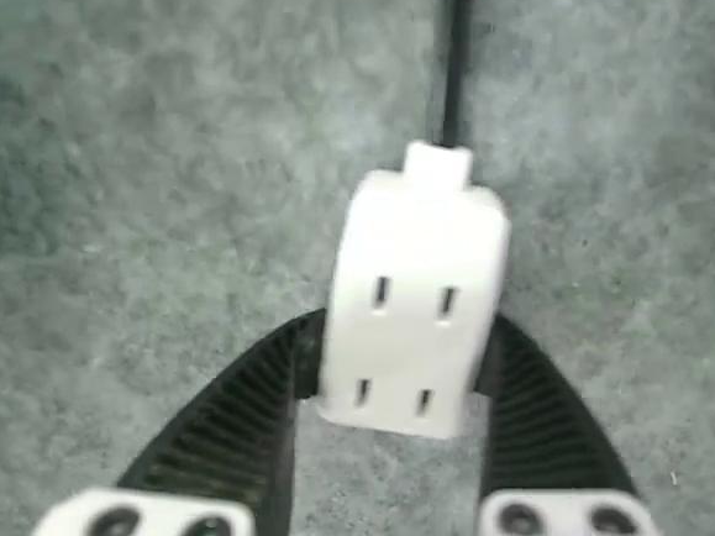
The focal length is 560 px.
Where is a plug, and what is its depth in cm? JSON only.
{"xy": [425, 238], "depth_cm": 10.3}
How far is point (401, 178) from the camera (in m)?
0.10
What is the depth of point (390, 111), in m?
0.11
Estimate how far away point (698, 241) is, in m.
0.12
